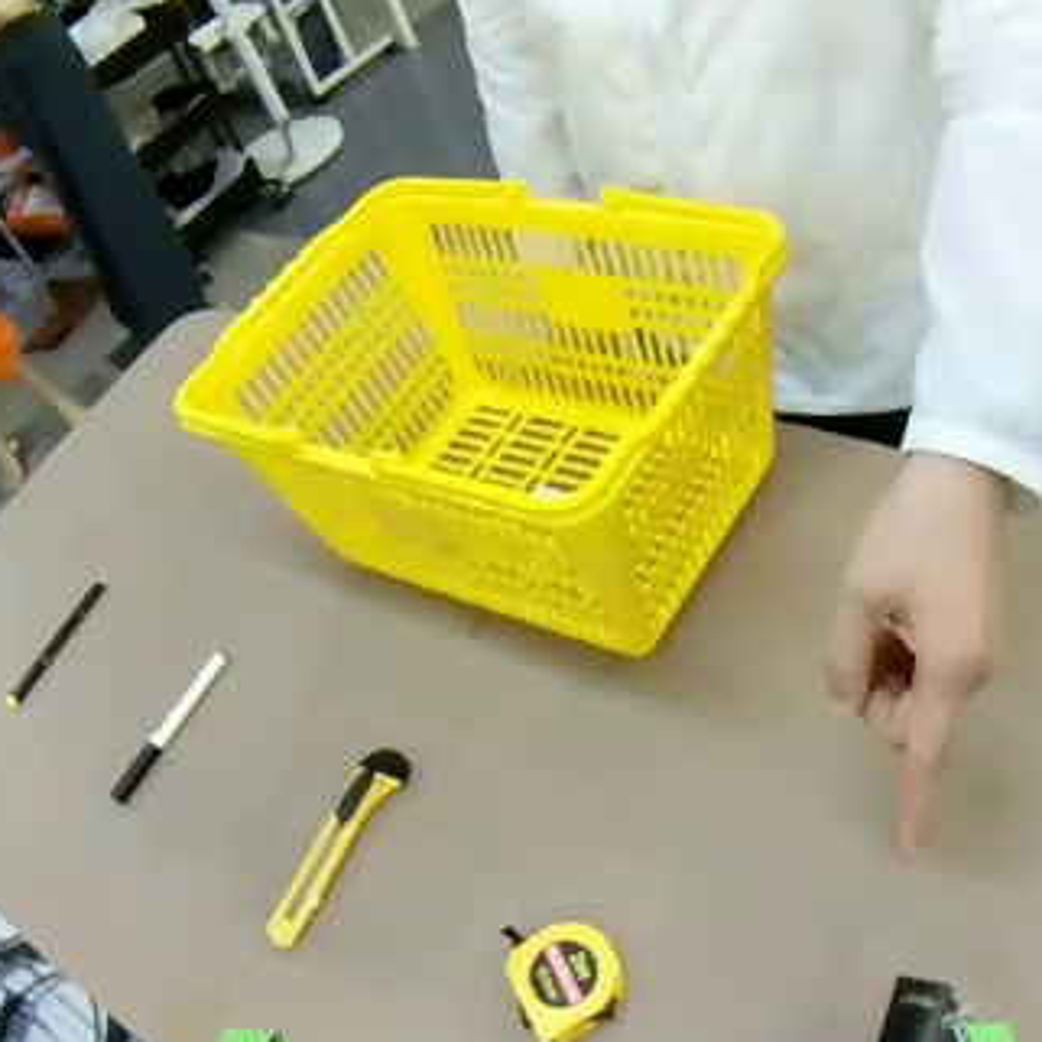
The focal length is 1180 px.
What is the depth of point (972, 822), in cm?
63.0
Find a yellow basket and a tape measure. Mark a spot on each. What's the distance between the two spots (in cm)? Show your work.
Yellow basket: pixel (498, 387), depth: about 92.1 cm
Tape measure: pixel (563, 972), depth: about 62.5 cm
Difference across the image: about 39.9 cm
Depth difference = 92.1 - 62.5 = 29.6 cm
Distance = sqrt(difference across the image^2 + depth difference^2) = sqrt(39.9^2 + 29.6^2) = 49.7 cm
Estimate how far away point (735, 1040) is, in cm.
60.2
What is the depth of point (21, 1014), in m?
0.91
